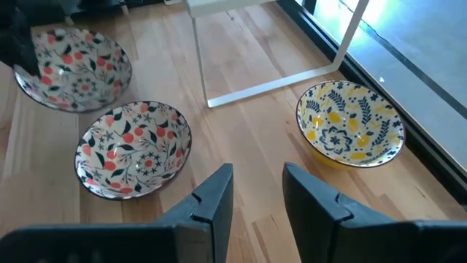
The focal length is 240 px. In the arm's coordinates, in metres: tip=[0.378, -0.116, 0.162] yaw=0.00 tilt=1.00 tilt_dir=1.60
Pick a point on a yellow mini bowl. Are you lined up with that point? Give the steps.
Yellow mini bowl: pixel (349, 130)
Spot straight below the gripper: (254, 248)
Offset right in the image ≈ 0.129 m
Offset up in the image ≈ 0.138 m
Image right, in the arm's axes = (cos(yaw), sin(yaw)) = (cos(0.00), sin(0.00)) = (1.000, 0.000)
Image up, in the arm's axes = (-sin(yaw), cos(yaw)) = (0.000, 1.000)
Move = offset right × image right + offset up × image up = 0.129 × (1.000, 0.000) + 0.138 × (0.000, 1.000) = (0.129, 0.138) m
Target = tip + move = (0.378, -0.116) + (0.129, 0.138) = (0.507, 0.022) m
Distance to move = √(0.129² + 0.138²) = 0.189 m
Lined up (within 0.02 m)? 0.189 ≥ 0.02, so no
